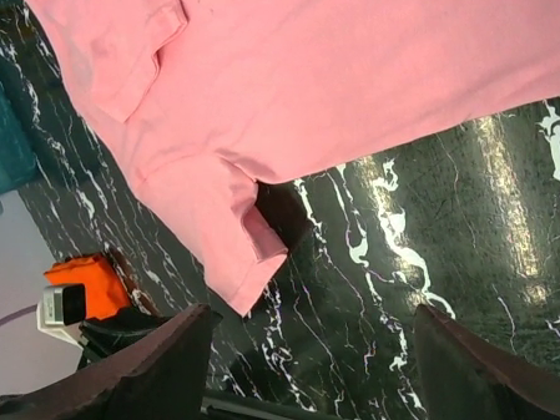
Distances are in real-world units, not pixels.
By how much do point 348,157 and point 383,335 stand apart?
152 millimetres

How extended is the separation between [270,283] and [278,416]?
0.661 feet

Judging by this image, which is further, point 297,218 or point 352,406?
point 352,406

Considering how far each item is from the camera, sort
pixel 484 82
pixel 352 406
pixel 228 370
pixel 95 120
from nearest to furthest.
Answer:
pixel 484 82 < pixel 352 406 < pixel 95 120 < pixel 228 370

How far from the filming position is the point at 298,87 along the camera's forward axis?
0.35 metres

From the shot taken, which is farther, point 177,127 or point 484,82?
point 177,127

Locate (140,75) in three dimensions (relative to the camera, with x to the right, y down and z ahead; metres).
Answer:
(-0.124, -0.120, 0.458)

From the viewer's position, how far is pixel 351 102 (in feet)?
1.06

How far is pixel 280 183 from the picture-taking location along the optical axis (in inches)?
15.57

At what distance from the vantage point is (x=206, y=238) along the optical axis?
0.50 meters

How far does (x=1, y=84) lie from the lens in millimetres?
691

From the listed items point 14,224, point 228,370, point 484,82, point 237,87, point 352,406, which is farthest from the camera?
point 14,224

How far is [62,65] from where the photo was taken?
1.781 feet

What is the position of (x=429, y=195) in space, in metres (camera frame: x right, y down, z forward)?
(0.096, -0.010, 0.309)

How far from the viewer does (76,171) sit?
0.65 m

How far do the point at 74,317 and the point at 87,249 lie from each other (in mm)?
234

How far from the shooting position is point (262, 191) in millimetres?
421

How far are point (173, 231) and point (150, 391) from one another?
452 millimetres

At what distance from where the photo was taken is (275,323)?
489mm

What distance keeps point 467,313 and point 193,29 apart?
0.969 feet

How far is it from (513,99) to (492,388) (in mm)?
212

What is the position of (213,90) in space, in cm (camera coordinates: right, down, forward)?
(-5.2, -9.6, 40.7)

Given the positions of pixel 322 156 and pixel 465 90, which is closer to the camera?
pixel 465 90
